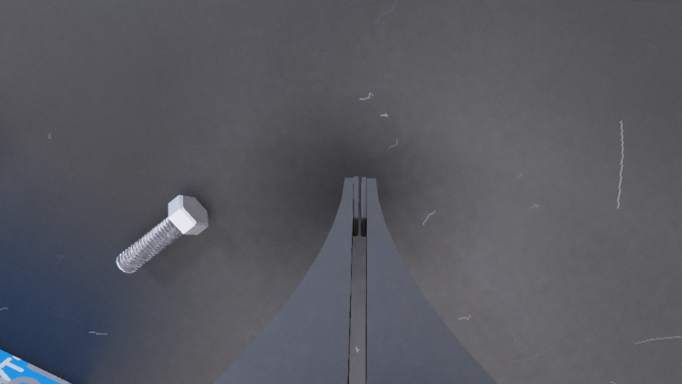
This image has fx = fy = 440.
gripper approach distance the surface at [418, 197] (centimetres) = 1.3
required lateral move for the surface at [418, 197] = right
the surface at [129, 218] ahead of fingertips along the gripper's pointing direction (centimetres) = 0.6
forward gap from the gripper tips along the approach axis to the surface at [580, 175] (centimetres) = 1.9
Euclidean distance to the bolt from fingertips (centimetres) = 6.8
